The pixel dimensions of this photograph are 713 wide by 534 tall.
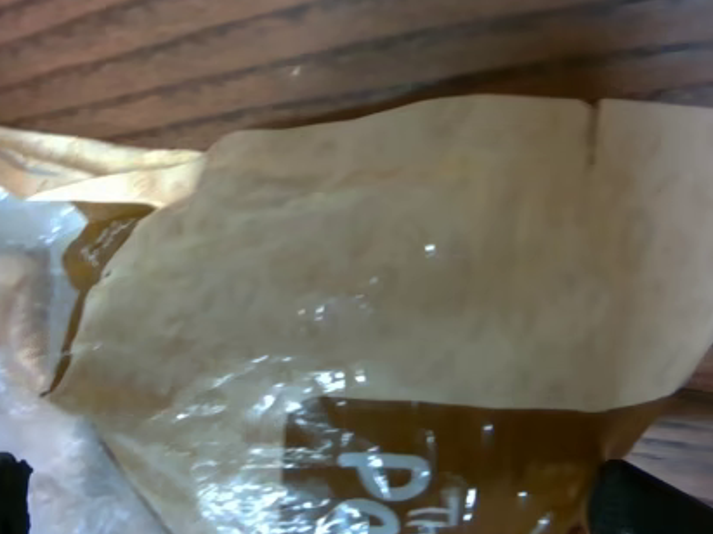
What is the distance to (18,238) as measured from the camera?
11.6 centimetres

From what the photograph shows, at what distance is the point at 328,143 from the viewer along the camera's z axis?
0.103 metres

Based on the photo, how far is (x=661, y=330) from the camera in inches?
3.85

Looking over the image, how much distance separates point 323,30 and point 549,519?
9.4cm

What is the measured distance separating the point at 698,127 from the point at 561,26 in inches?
1.02

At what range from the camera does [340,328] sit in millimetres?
101

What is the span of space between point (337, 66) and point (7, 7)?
74mm

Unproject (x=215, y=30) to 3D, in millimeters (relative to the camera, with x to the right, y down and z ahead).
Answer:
(-26, -44, 104)

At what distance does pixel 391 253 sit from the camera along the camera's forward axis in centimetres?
9.7

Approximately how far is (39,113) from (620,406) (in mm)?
132

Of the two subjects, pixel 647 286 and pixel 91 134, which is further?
pixel 91 134

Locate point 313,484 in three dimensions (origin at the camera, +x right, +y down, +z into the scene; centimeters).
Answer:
(-0.8, 4.1, 10.6)

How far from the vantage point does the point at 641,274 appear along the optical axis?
95 mm

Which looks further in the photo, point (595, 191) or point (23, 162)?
point (23, 162)

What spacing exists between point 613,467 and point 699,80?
6.1cm

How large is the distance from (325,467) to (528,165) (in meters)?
0.065

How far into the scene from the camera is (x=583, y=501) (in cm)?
9.9

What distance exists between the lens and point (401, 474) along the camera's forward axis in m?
0.102

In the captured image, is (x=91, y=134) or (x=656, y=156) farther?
(x=91, y=134)

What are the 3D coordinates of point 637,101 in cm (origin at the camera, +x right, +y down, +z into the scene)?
(4.3, -2.6, 9.0)

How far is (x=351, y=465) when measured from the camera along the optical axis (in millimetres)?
103
